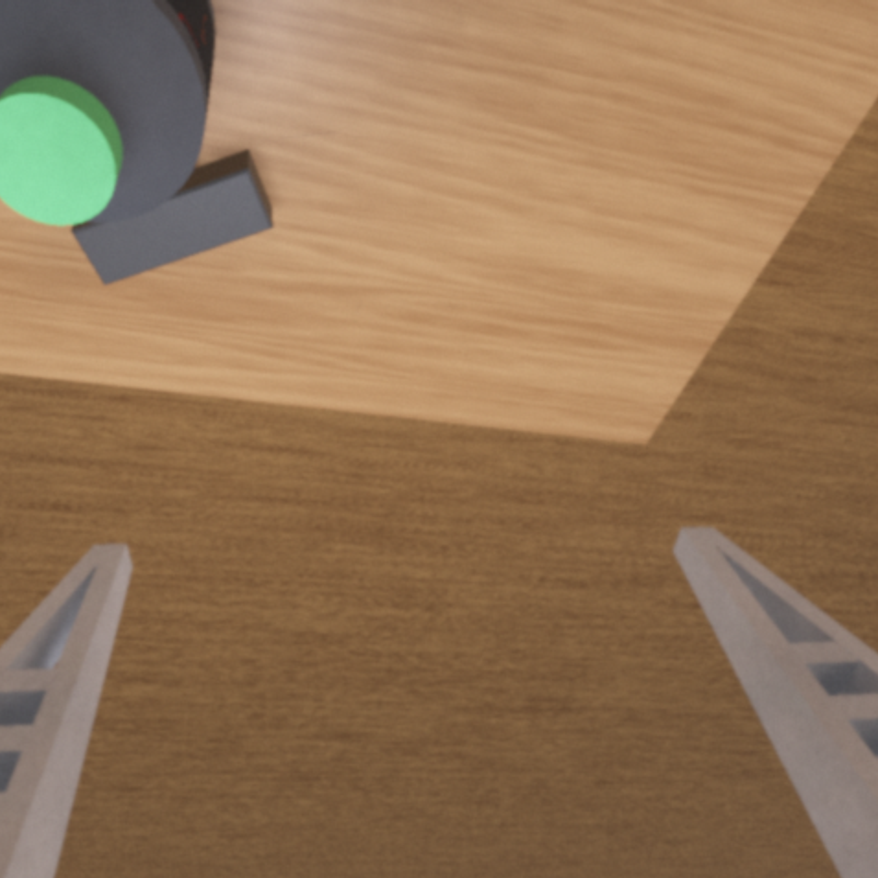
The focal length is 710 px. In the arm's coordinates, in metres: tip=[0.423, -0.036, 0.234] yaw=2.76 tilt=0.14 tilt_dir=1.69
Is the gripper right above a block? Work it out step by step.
Block: pixel (183, 221)
Spot straight below the gripper: (300, 51)
Error right in the image ≈ -0.053 m
Error up in the image ≈ -0.056 m
Image right, in the arm's axes = (cos(yaw), sin(yaw)) = (cos(2.76), sin(2.76)) = (-0.928, 0.372)
Image up, in the arm's axes = (-sin(yaw), cos(yaw)) = (-0.372, -0.928)
Move = error right × image right + error up × image up = -0.053 × (-0.928, 0.372) + (-0.056) × (-0.372, -0.928) = (0.070, 0.032) m
Goal = tip + move = (0.423, -0.036) + (0.070, 0.032) = (0.493, -0.004) m
Length of the move = √(0.070² + 0.032²) = 0.077 m
Lined up (within 0.02 m)? 0.077 ≥ 0.02, so no
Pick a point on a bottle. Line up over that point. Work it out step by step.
Bottle: pixel (81, 100)
Spot straight below the gripper: (300, 51)
Error right in the image ≈ -0.056 m
Error up in the image ≈ 0.024 m, ignoring height (the point only appears below the landing spot because of the viewpoint)
Image right, in the arm's axes = (cos(yaw), sin(yaw)) = (cos(2.76), sin(2.76)) = (-0.928, 0.372)
Image up, in the arm's axes = (-sin(yaw), cos(yaw)) = (-0.372, -0.928)
Move = error right × image right + error up × image up = -0.056 × (-0.928, 0.372) + 0.024 × (-0.372, -0.928) = (0.043, -0.043) m
Goal = tip + move = (0.423, -0.036) + (0.043, -0.043) = (0.466, -0.079) m
Length of the move = √(0.043² + (-0.043)²) = 0.061 m
Already lined up (within 0.02 m)? 0.061 ≥ 0.02, so no
